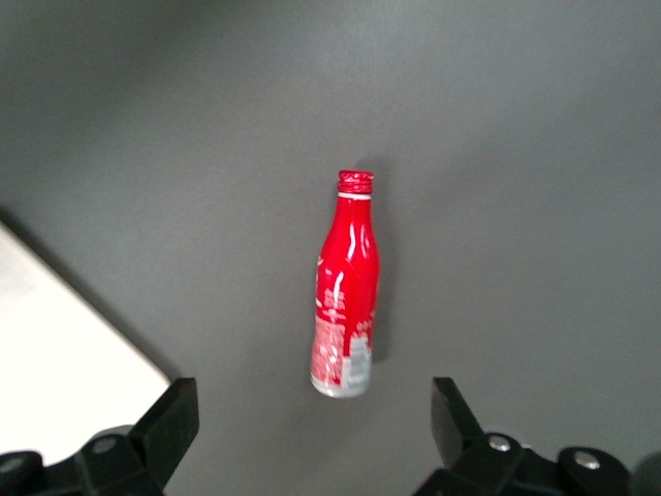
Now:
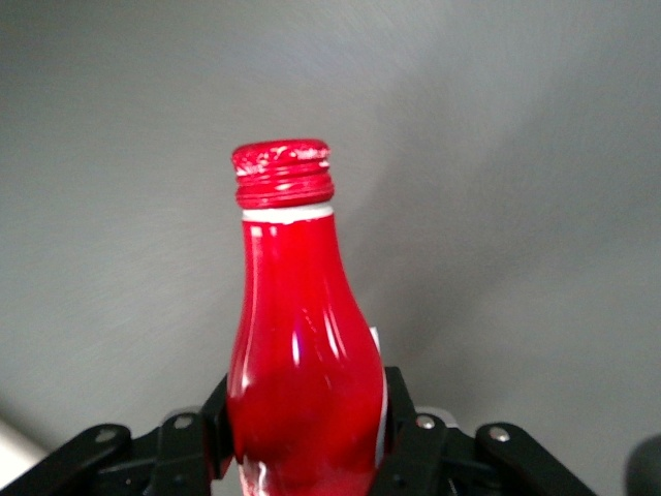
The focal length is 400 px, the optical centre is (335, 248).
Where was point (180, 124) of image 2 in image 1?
[226, 127]
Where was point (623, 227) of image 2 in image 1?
[488, 216]
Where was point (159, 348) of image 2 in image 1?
[196, 267]
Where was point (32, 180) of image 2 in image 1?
[128, 152]
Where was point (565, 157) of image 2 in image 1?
[456, 170]
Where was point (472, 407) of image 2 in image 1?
[391, 322]
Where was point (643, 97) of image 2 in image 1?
[502, 139]
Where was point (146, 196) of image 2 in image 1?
[199, 169]
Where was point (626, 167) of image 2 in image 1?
[491, 180]
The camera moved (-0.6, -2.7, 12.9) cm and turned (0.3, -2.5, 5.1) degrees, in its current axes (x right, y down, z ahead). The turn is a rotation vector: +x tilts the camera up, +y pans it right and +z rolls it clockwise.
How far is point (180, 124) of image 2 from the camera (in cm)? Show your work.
In image 1: (226, 127)
Lens distortion: small
Without the rotation = (226, 127) rotated by (-0.3, 2.5, -5.1) degrees = (235, 140)
Parallax in x = 235 − 180 = 55 px
Pixels from centre = 235 − 335 = -100 px
Depth = (focal length × move right − pixels from centre × move ahead) / parallax = (400 × (-0.6) − (-100) × 12.9) / 55 = (-240 − (-1290)) / 55 = 1050 / 55 = 19.1 cm
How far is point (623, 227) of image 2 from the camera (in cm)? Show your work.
In image 1: (488, 216)
Lens distortion: small
Without the rotation = (488, 216) rotated by (-0.3, 2.5, -5.1) degrees = (505, 203)
Parallax in x = 505 − 623 = -118 px
Pixels from centre = 505 − 335 = 170 px
Depth = (focal length × move right − pixels from centre × move ahead) / parallax = (400 × (-0.6) − 170 × 12.9) / (-118) = (-240 − 2193) / (-118) = -2433 / (-118) = 20.6 cm
